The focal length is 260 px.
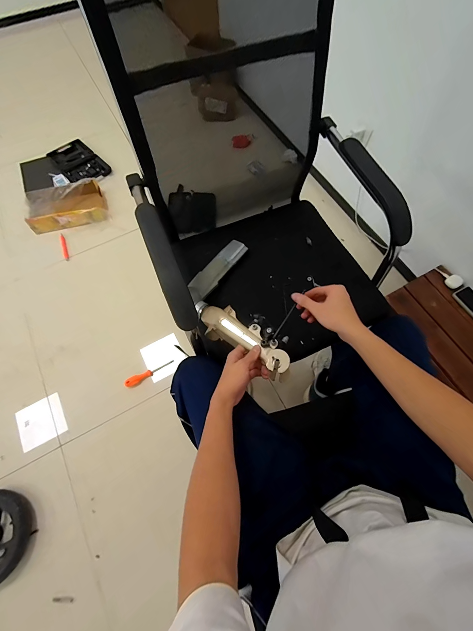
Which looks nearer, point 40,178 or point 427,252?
point 427,252

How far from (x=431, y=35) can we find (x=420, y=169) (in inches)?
12.98

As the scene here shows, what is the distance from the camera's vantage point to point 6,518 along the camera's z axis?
0.887m

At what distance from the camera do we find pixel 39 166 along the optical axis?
150.6 centimetres

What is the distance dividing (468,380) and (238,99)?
1.796 metres

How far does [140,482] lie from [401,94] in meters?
1.533

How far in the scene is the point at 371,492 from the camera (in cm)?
43.4

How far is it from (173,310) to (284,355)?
233mm

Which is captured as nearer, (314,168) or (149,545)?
(149,545)

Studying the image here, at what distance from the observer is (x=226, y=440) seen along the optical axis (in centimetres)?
41.7

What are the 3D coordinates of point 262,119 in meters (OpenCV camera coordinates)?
(0.152, -1.166, 1.572)

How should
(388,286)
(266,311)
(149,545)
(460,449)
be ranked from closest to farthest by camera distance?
(460,449), (266,311), (149,545), (388,286)

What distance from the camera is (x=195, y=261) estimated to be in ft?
2.703

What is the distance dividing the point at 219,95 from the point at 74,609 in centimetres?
235.8

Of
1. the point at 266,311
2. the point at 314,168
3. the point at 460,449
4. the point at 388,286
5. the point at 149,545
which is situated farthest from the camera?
the point at 314,168

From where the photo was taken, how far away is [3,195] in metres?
1.433

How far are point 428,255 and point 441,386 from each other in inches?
36.47

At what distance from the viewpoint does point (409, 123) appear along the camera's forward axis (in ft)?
2.676

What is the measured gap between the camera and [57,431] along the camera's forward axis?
1.023 meters

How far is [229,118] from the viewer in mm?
1615

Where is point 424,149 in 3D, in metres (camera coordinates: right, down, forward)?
(0.576, -0.509, 0.811)

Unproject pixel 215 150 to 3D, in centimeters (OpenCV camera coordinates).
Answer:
(-11.7, -93.8, 150.7)

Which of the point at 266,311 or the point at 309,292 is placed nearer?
the point at 309,292
